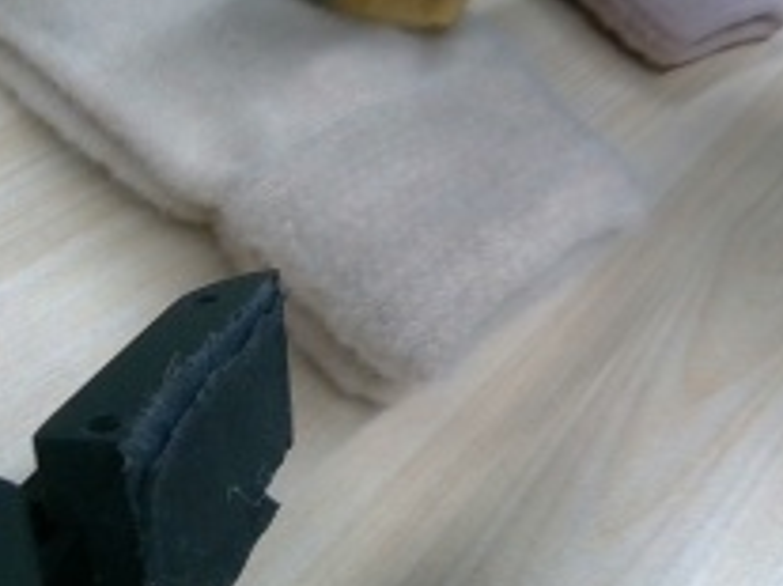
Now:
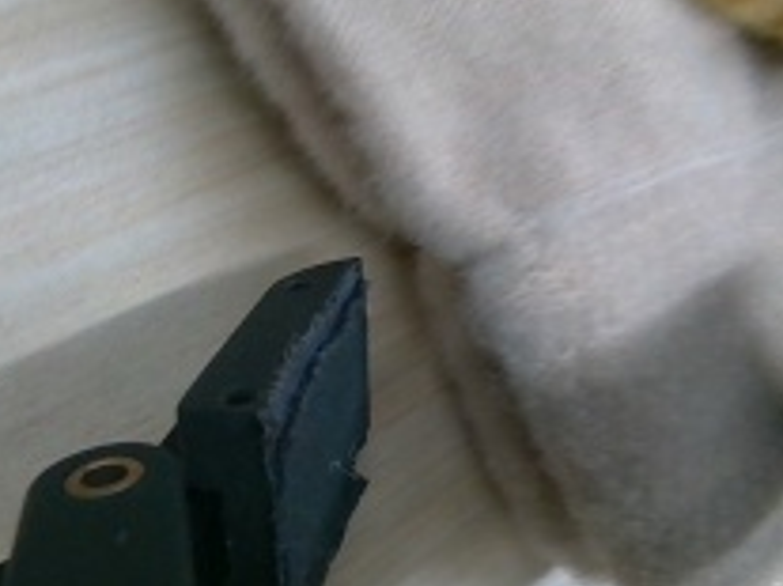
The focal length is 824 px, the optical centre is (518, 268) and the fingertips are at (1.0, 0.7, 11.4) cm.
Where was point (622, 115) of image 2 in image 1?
[302, 87]
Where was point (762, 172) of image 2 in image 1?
[424, 98]
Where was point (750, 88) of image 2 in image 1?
[414, 58]
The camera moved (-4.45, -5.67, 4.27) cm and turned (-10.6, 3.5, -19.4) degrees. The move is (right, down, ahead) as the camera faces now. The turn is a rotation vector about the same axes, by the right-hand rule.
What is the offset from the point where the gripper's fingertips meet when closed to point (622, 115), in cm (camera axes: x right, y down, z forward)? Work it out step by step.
Match in image 1: (302, 87)
Lens distortion: small
With the camera's turn undone = (302, 87) rotated by (10.6, -3.5, 19.4) degrees = (337, -161)
Shift in x = 337 - 622 = -285 px
Pixels from centre = 337 - 518 = -181 px
Depth = (focal length * move right - pixels from centre * move ahead) / shift = (824 * (-4.45) - (-181) * 4.27) / (-285) = (-3666.8 - (-772.87)) / (-285) = -2893.93 / (-285) = 10.2 cm
Right of the camera = (x - centre x) * depth / focal length = (622 - 518) * 10.2 / 824 = 1.3 cm
Down from the camera = (y - centre y) * depth / focal length = (115 - 268) * 10.2 / 824 = -1.9 cm
From the fingertips = (right, down, depth) - fingertips = (1.3, -1.9, 10.2) - (1.0, 0.7, 11.4) = (0.3, -2.6, -1.2) cm
Would the fingertips close on that exact spot? no
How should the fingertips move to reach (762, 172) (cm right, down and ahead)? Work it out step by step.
Match in image 1: (424, 98)
Lens distortion: small
With the camera's turn undone = (424, 98) rotated by (10.6, -3.5, 19.4) degrees = (459, -101)
Shift in x = 459 - 762 = -303 px
Pixels from centre = 459 - 518 = -59 px
Depth = (focal length * move right - pixels from centre * move ahead) / shift = (824 * (-4.45) - (-59) * 4.27) / (-303) = (-3666.8 - (-251.93)) / (-303) = -3414.87 / (-303) = 11.3 cm
Right of the camera = (x - centre x) * depth / focal length = (762 - 518) * 11.3 / 824 = 3.3 cm
Down from the camera = (y - centre y) * depth / focal length = (172 - 268) * 11.3 / 824 = -1.3 cm
From the fingertips = (right, down, depth) - fingertips = (3.3, -1.3, 11.3) - (1.0, 0.7, 11.4) = (2.3, -2.0, -0.1) cm
Would the fingertips close on that exact spot? no
